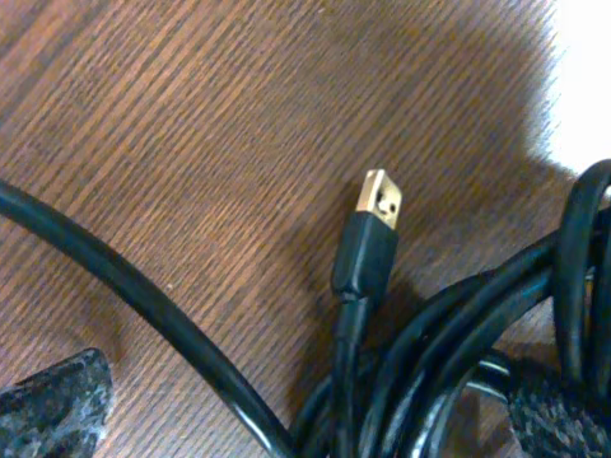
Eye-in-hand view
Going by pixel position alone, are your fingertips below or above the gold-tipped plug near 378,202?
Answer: Below.
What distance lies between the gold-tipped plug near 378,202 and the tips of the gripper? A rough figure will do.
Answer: About 4 centimeters.
